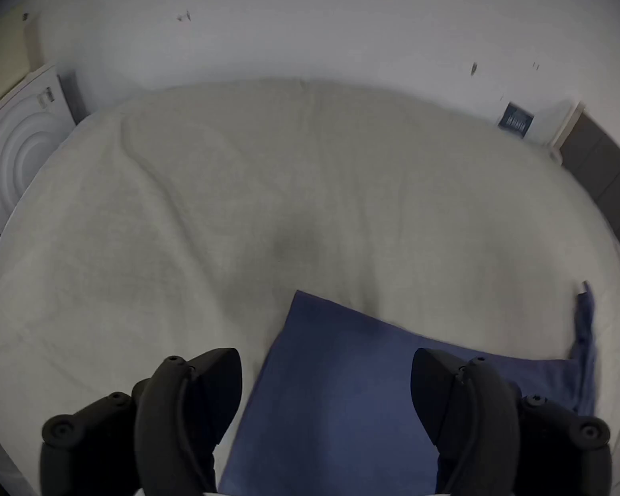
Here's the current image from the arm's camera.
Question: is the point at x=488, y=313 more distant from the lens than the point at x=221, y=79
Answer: no

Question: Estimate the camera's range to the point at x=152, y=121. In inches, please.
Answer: about 15.6 inches

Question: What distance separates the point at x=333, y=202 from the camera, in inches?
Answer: about 10.7 inches

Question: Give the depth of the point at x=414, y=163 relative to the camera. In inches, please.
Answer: about 13.3 inches

